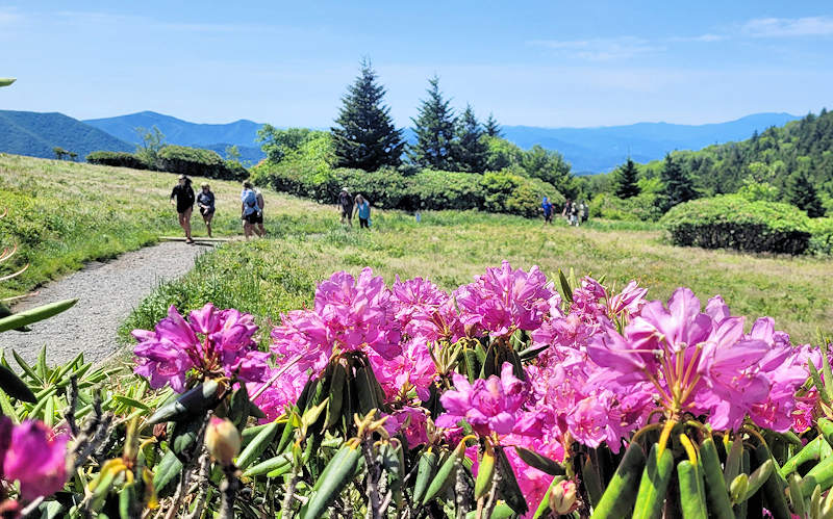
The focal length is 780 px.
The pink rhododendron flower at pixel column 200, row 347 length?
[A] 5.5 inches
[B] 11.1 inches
[A] 5.5 inches
